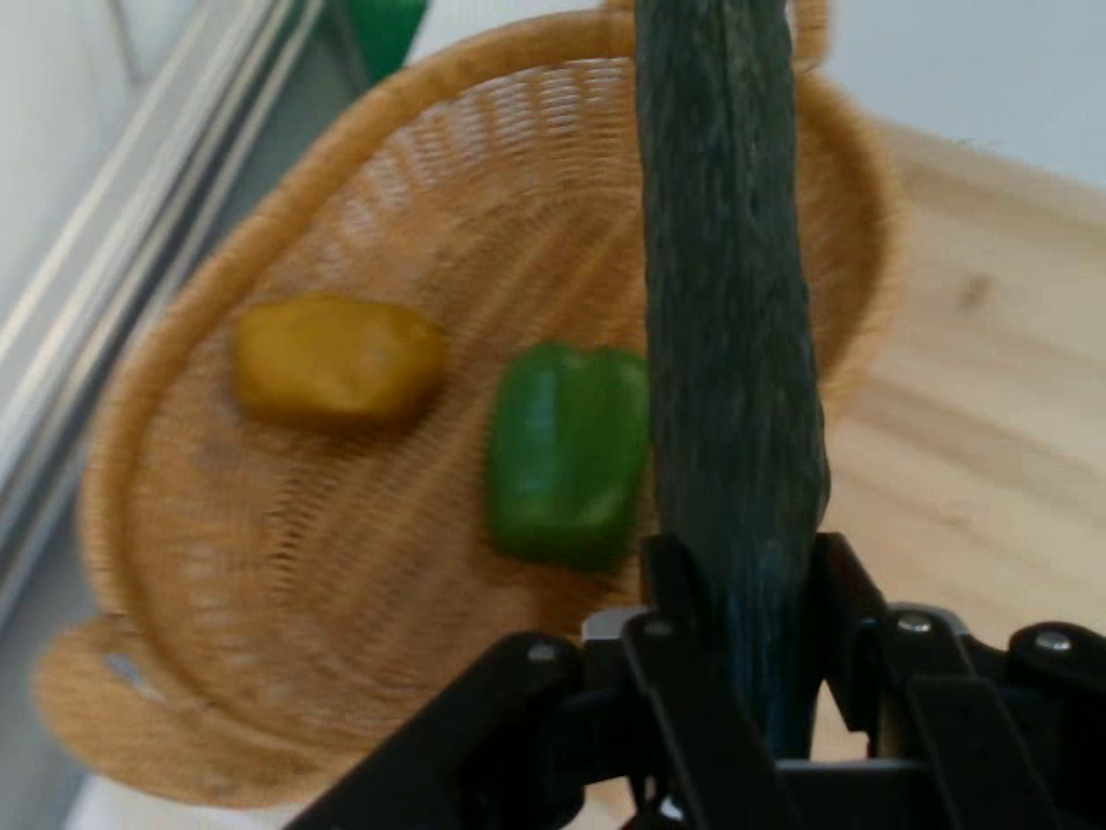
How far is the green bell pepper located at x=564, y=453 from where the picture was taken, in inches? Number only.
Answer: 15.1
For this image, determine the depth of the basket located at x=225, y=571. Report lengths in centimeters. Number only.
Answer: 43.6
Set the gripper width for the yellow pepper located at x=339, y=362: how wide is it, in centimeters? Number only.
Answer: 5.7
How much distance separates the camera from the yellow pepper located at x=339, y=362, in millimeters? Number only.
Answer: 429
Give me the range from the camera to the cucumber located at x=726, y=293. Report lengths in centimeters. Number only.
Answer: 17.5
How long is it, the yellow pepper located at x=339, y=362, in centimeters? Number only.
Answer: 8.7
